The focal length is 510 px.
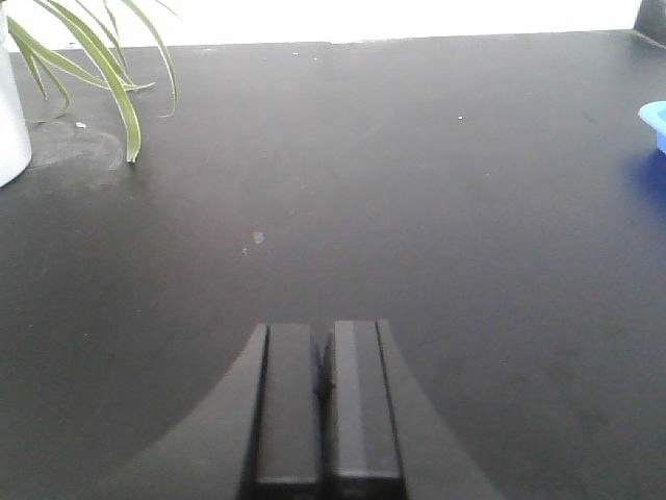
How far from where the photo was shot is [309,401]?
92 millimetres

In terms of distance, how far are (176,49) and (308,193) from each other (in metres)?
0.451

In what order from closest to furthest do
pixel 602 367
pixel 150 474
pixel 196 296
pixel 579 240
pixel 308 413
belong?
1. pixel 150 474
2. pixel 308 413
3. pixel 602 367
4. pixel 196 296
5. pixel 579 240

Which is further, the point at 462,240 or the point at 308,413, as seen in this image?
the point at 462,240

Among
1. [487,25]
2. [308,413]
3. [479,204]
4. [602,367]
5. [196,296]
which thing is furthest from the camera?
[487,25]

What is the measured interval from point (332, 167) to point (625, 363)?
26.9 centimetres

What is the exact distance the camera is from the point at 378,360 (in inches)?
3.96

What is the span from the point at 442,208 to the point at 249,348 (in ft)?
1.032

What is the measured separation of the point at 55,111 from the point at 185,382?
0.431 meters

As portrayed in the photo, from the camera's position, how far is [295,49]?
740 mm

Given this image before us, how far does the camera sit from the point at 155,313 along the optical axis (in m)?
0.318

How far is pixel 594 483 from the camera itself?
0.223m

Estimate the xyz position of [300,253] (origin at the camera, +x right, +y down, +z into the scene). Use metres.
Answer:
(-0.014, 0.018, 0.361)

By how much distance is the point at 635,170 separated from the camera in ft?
1.421

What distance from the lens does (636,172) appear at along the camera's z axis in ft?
1.416

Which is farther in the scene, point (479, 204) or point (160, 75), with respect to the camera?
point (160, 75)

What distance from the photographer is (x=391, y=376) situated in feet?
0.316

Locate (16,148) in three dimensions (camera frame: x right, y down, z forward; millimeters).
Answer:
(-269, -70, 456)

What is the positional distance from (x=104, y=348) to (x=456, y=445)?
26.5 centimetres

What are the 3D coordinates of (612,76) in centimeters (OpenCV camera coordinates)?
(34.5, -17.9, 60.9)

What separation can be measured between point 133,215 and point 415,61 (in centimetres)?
43.5

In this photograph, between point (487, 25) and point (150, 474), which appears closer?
point (150, 474)

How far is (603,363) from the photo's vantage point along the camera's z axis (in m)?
0.275
